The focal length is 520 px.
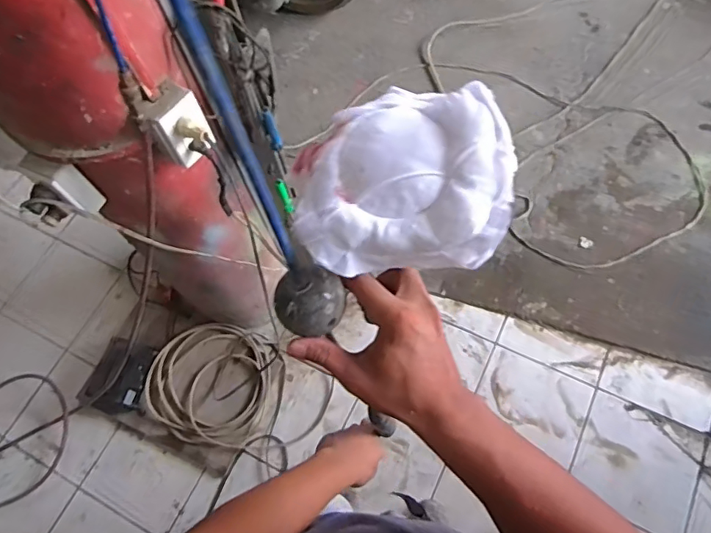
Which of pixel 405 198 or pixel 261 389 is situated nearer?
pixel 405 198

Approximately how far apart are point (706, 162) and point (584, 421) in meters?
1.050

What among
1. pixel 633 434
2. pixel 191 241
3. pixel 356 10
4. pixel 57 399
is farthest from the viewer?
pixel 356 10

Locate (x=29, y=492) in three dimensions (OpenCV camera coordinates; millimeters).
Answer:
(-991, 687, 1576)

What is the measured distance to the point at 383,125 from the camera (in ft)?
1.196

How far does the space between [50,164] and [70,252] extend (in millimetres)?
1185

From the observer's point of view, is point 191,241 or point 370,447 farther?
point 191,241

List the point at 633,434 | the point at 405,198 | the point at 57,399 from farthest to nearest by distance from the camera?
the point at 57,399 → the point at 633,434 → the point at 405,198

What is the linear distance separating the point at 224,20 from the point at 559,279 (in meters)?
1.320

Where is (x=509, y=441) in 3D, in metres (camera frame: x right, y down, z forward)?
(0.114, 0.130, 0.385)

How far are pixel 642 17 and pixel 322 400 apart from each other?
6.709ft

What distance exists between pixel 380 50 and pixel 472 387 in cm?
140.0

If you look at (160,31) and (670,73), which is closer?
(160,31)

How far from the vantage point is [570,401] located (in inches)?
60.58

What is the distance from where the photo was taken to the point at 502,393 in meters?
1.550

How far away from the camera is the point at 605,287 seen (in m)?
1.666

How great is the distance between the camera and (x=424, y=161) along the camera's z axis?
350mm

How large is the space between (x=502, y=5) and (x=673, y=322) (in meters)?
1.540

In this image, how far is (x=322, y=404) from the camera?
1575 millimetres

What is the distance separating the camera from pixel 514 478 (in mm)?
374

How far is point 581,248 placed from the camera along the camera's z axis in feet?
5.698

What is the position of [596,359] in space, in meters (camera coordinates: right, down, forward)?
(0.731, 0.282, 1.575)

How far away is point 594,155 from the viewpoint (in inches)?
74.57
